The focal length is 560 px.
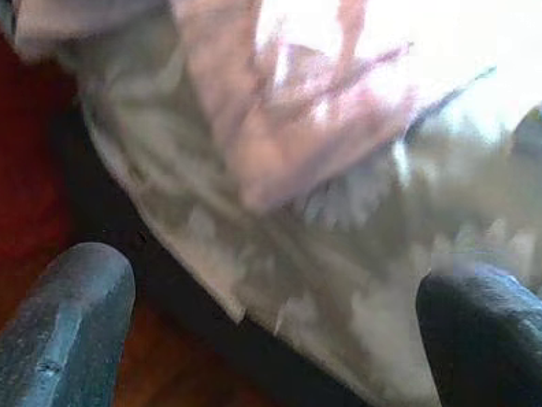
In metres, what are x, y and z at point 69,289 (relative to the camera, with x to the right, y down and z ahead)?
(-0.029, 0.012, 0.077)

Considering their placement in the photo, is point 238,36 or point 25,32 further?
point 25,32

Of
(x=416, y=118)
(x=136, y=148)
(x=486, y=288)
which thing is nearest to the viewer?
(x=486, y=288)

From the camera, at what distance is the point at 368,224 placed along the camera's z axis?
0.38 m

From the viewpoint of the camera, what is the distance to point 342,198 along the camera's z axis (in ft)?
1.25

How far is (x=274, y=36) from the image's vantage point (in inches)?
15.03

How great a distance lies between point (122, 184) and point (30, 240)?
27.5cm

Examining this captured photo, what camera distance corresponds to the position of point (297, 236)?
41.9cm

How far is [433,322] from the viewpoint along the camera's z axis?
9.9 centimetres

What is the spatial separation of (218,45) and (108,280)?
0.33m

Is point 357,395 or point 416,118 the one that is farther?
point 357,395

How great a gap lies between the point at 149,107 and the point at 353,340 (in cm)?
25.7

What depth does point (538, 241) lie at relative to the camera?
1.059 feet

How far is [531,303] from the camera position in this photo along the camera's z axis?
0.08 m

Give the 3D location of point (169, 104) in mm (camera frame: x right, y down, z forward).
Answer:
(-85, -81, 457)

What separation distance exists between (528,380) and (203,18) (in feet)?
1.23

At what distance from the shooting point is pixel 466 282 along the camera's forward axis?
90 mm

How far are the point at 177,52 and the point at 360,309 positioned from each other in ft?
0.78

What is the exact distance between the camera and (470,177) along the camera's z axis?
342 mm

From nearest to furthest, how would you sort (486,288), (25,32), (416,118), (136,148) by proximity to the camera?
(486,288), (416,118), (25,32), (136,148)

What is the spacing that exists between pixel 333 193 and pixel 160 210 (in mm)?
205

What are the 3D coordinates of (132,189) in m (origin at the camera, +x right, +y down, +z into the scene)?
(-0.141, -0.014, 0.549)

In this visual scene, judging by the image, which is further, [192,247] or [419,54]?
[192,247]
